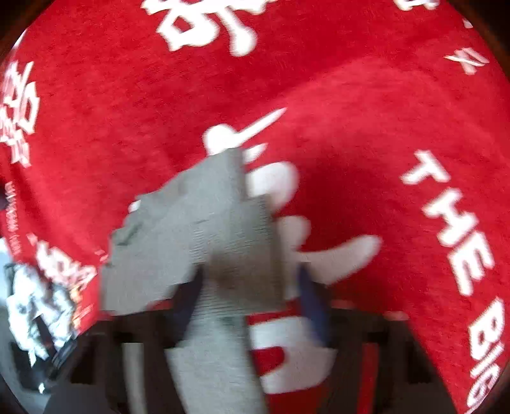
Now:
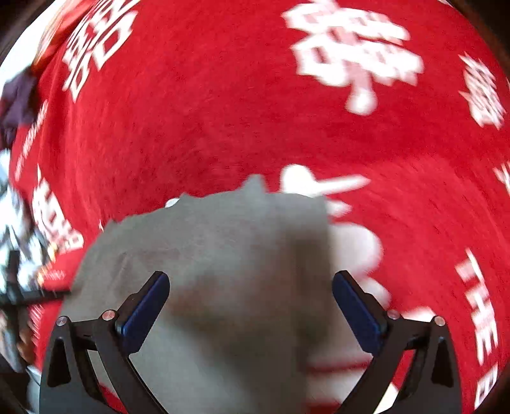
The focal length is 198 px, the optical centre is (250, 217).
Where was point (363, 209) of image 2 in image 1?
[278, 142]
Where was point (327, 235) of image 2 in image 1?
[245, 184]
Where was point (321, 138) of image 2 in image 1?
[222, 93]
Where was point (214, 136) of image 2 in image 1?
[134, 140]
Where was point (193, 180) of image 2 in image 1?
[139, 181]
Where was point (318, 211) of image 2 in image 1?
[237, 163]
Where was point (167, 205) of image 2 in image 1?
[133, 209]
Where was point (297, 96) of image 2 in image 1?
[180, 71]
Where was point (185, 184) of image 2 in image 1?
[136, 187]
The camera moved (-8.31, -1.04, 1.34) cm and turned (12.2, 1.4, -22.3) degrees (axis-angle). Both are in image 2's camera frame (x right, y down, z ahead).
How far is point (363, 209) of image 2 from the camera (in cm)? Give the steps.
Same point in image 1: (278, 142)
Lens distortion: too large to triangulate
Estimated depth ≈ 19.6 cm
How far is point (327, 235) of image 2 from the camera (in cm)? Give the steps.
Same point in image 1: (245, 184)
Lens distortion: small
With the camera's turn undone = (245, 184) rotated by (-12.2, -1.4, 22.3) degrees = (245, 225)
Disparity in x = 245 − 327 = -82 px
Pixels from centre = 245 − 250 = -5 px
Depth = (focal length × move right − pixels from centre × move ahead) / disparity = (198 × (-8.31) − (-5) × 1.34) / (-82) = (-1645.38 − (-6.7)) / (-82) = -1638.68 / (-82) = 20.0 cm
